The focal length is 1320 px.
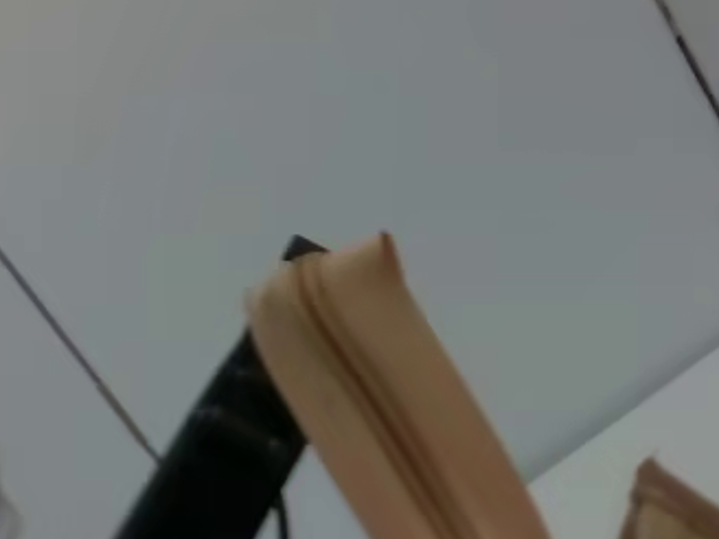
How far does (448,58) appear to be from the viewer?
0.785 meters

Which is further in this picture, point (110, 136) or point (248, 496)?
point (110, 136)

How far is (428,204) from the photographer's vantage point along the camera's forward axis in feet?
2.611

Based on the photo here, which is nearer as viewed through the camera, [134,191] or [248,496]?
[248,496]

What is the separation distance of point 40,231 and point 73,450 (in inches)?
5.06

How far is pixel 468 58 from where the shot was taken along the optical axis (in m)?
0.788

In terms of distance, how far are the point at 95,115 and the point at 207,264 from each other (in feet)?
0.341

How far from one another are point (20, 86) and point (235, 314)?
174mm

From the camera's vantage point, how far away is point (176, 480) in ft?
0.829

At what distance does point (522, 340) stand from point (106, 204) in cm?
26.6

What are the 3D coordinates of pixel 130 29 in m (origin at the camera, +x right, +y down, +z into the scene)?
(-0.126, -0.132, 0.742)

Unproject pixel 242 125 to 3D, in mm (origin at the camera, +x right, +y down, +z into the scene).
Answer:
(-67, -82, 764)

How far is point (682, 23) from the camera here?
2.655 feet

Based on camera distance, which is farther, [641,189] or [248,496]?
[641,189]

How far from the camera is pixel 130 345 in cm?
76.8

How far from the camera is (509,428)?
32.65 inches

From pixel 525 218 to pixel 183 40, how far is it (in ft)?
0.752

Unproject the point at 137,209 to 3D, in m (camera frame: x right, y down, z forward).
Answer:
(-0.126, -0.034, 0.757)

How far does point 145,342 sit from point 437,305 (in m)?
0.177

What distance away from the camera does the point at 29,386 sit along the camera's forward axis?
29.80 inches

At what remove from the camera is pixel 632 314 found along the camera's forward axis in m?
0.836
